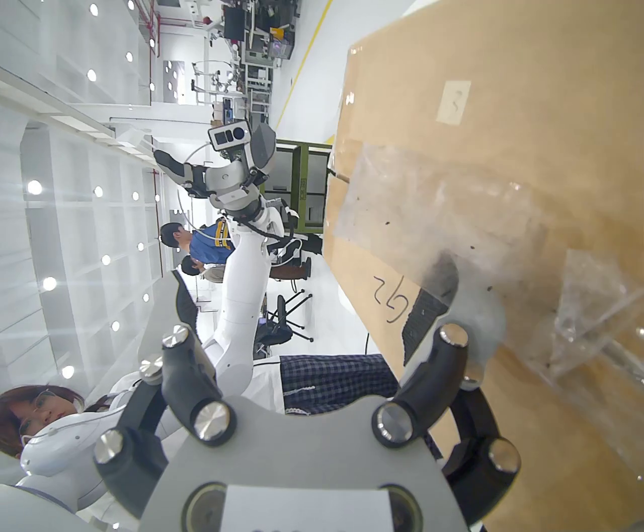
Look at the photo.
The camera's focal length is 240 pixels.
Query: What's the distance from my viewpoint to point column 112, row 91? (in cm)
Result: 446.5 cm.
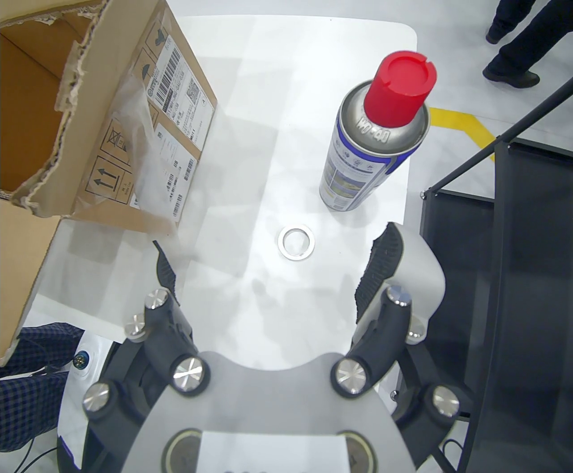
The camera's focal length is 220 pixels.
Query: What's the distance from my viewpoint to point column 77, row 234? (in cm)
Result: 33.5 cm.
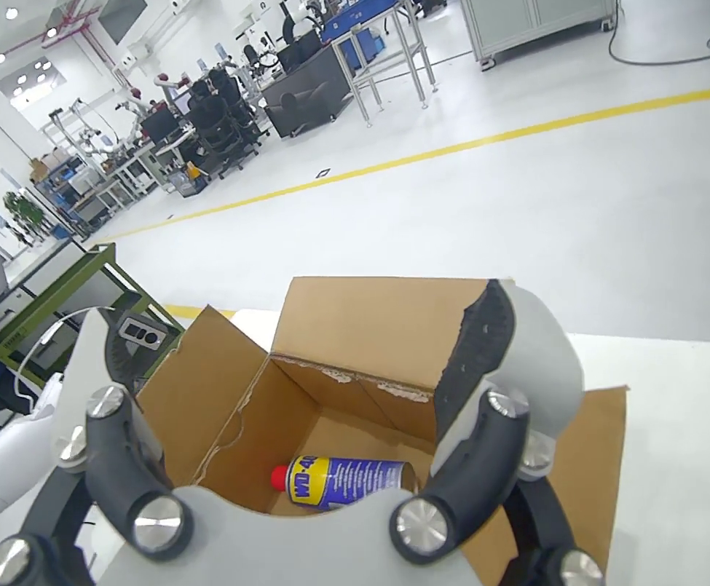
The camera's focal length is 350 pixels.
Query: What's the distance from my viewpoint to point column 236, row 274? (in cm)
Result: 234.7 cm.
